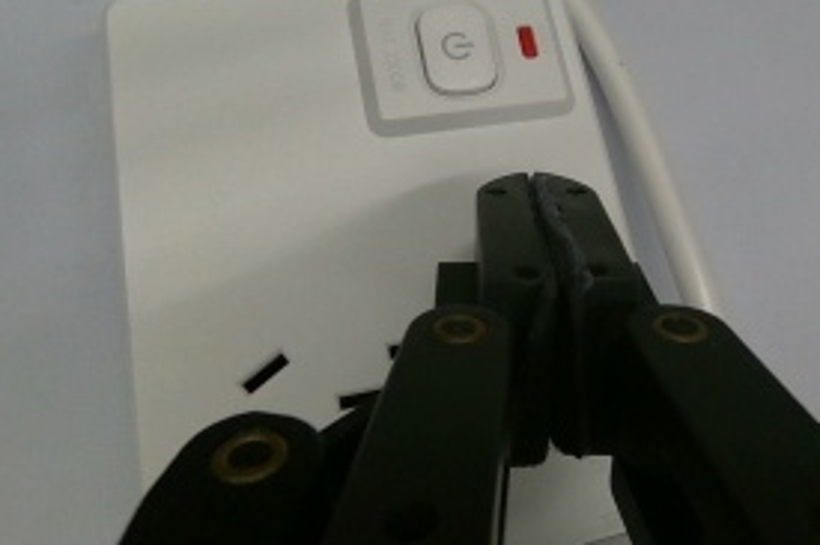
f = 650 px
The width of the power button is 14 millimetres.
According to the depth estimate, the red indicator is 122 millimetres from the camera.
